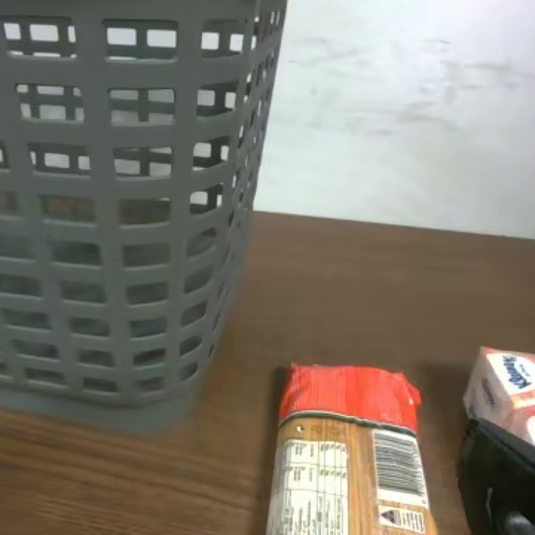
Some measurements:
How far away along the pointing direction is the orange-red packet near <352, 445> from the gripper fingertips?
About 13.5 cm.
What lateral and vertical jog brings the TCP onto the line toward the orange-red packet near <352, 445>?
7.4 cm right and 13.4 cm down.
